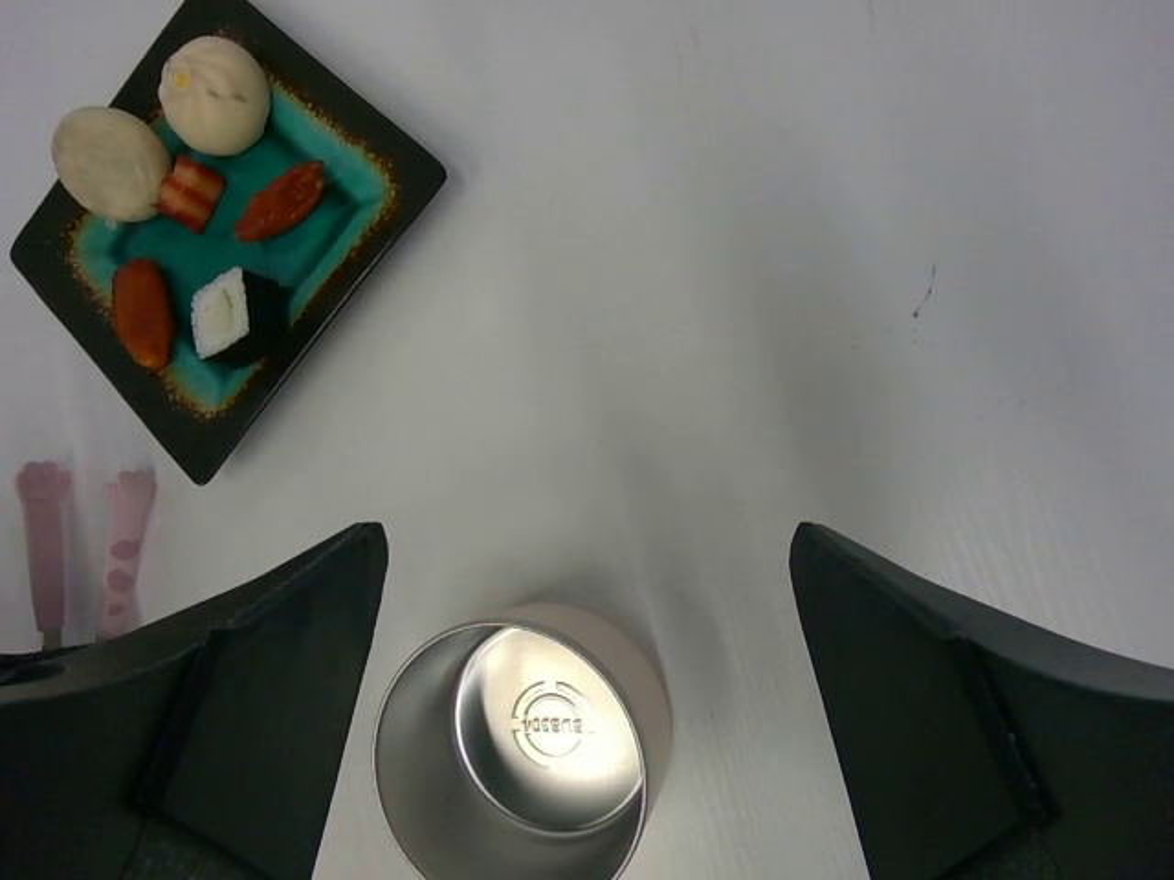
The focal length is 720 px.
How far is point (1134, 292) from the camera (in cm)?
28.3
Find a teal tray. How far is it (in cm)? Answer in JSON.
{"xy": [395, 158], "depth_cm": 35.7}
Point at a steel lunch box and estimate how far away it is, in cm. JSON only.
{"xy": [523, 750], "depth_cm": 33.6}
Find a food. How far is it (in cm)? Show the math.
Location: (215, 92)
Endpoints: (175, 130), (257, 62)
Apparent span = √((257 − 175)² + (130 − 62)²) = 107 px
Actual span ≈ 5.6 cm
Depth = focal length × actual span ÷ apparent span = 720 × 5.6 ÷ 107 = 37.7 cm
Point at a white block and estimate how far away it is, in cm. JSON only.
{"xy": [232, 310], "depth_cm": 35.6}
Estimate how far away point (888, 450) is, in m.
0.305
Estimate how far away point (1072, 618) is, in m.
0.283
